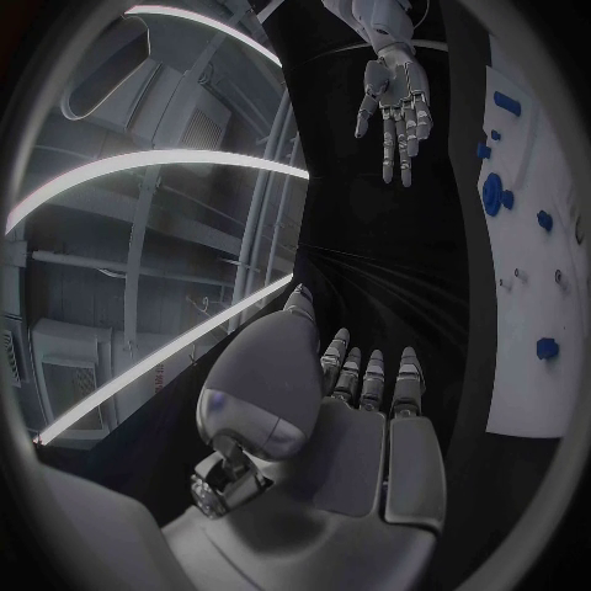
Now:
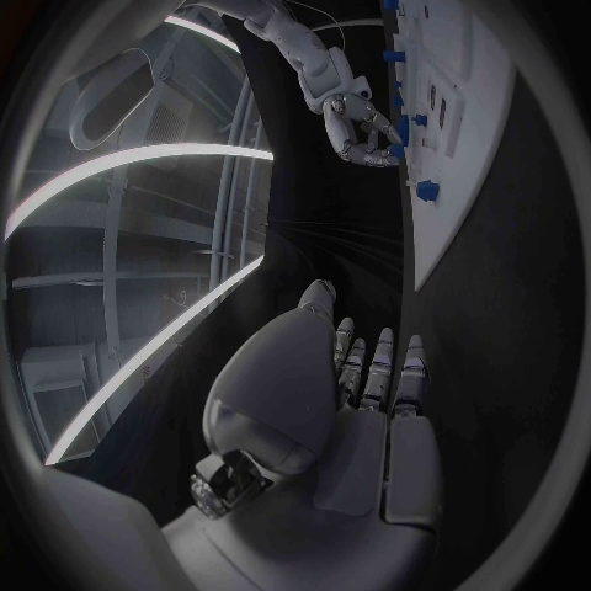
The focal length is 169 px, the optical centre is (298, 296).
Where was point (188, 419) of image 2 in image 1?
[196, 447]
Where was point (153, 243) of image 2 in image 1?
[180, 245]
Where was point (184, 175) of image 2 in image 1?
[217, 182]
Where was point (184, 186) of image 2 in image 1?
[216, 193]
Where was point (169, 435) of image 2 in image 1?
[173, 459]
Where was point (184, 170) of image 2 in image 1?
[217, 177]
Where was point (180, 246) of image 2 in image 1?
[207, 253]
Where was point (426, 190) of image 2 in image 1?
moved
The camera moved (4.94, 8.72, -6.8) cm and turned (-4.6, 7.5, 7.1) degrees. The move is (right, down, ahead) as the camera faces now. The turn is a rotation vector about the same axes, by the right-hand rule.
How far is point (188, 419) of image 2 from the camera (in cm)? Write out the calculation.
Same point in image 1: (196, 447)
Lens distortion: too large to triangulate
Estimated depth ≈ 57.9 cm
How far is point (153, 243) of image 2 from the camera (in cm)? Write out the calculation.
Same point in image 1: (180, 245)
Lens distortion: too large to triangulate
Estimated depth ≈ 162.0 cm
